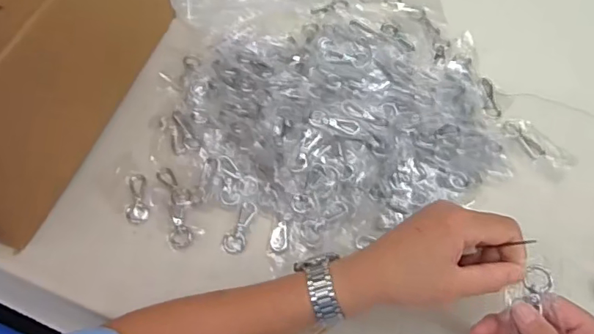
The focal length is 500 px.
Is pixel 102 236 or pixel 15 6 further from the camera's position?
pixel 102 236

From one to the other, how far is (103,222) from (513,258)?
0.415 meters

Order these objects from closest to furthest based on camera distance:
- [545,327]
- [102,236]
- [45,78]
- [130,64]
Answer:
1. [545,327]
2. [45,78]
3. [102,236]
4. [130,64]

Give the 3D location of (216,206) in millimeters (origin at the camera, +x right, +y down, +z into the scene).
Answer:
(-87, 44, 550)

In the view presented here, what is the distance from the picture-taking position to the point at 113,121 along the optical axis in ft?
1.961

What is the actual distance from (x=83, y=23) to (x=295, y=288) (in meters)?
0.333

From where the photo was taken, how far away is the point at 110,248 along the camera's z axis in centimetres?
53.9

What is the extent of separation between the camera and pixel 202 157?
57.5 cm

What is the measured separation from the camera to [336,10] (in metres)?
0.696

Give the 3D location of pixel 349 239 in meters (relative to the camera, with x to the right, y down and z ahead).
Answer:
(0.056, 0.078, 0.543)

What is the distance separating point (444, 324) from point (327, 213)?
160 mm

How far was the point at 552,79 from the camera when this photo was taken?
2.171 feet

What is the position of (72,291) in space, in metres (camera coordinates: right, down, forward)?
(-0.228, 0.126, 0.513)

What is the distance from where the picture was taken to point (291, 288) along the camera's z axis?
1.440ft

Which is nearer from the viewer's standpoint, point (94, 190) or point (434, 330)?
point (434, 330)

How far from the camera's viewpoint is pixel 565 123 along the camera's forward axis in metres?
0.623

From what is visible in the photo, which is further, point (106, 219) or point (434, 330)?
point (106, 219)

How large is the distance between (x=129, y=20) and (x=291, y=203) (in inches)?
11.05

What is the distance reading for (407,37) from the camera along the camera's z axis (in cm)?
67.6

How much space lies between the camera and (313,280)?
1.420 feet

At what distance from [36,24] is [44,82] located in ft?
0.187

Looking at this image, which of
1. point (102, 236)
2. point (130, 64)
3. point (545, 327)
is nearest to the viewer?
point (545, 327)

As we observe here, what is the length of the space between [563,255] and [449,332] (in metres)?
0.159
